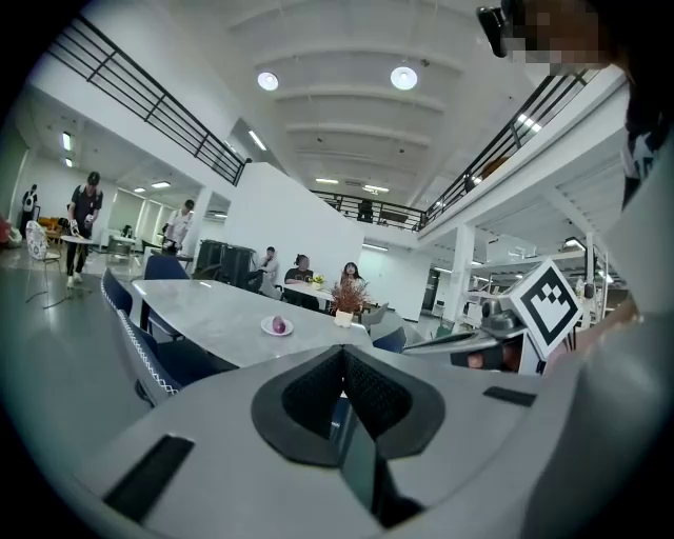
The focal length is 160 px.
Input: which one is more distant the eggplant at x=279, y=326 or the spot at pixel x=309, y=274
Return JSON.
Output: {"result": "spot at pixel x=309, y=274"}
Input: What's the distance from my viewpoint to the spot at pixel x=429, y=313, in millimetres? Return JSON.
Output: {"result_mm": 6491}
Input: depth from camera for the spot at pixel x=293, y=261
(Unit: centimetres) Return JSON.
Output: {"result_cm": 356.2}
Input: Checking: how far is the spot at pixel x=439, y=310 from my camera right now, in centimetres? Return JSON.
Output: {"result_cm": 637.4}
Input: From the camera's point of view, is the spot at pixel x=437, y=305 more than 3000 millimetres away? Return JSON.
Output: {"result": true}
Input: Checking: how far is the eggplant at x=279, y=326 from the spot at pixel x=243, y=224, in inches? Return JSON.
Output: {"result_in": 166.3}
